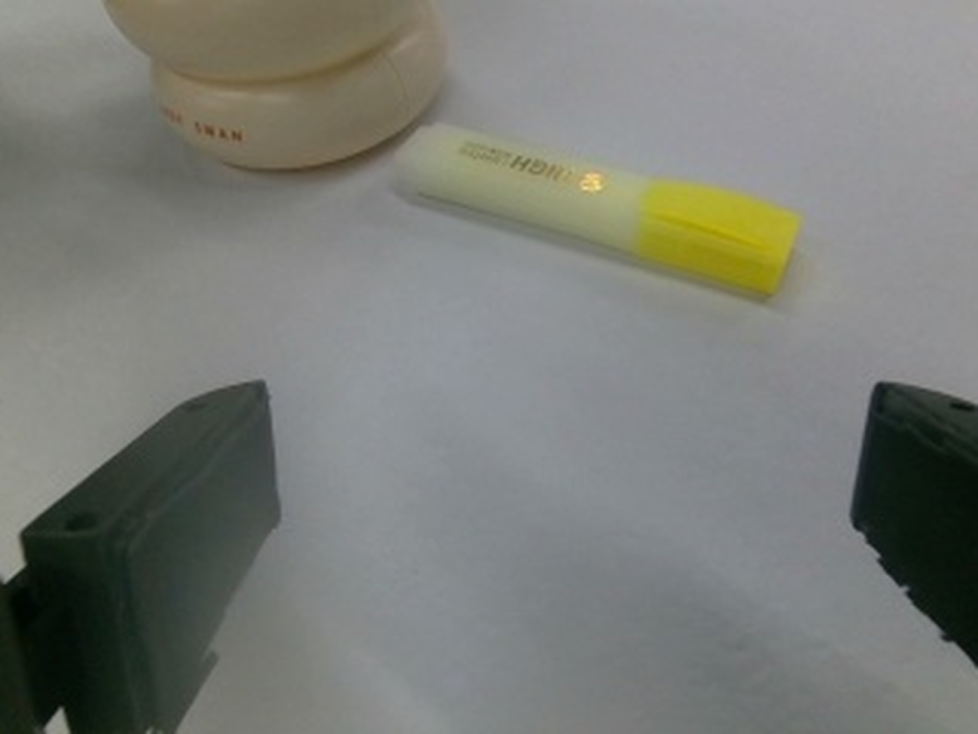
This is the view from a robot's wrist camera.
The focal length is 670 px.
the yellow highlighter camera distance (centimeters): 18.2
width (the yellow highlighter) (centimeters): 2.2
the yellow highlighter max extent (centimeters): 11.7
